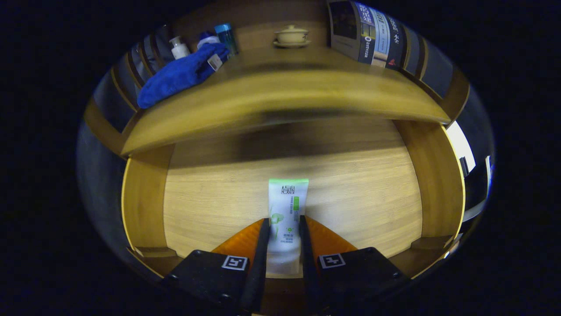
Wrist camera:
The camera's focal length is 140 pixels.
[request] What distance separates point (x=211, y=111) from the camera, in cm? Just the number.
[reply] 11.9
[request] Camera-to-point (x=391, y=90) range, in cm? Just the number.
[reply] 11.8
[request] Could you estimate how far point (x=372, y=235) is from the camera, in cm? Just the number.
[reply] 15.7
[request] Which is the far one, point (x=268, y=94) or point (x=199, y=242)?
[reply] point (x=199, y=242)
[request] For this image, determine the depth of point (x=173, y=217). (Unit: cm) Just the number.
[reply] 19.7
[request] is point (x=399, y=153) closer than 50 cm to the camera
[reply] Yes
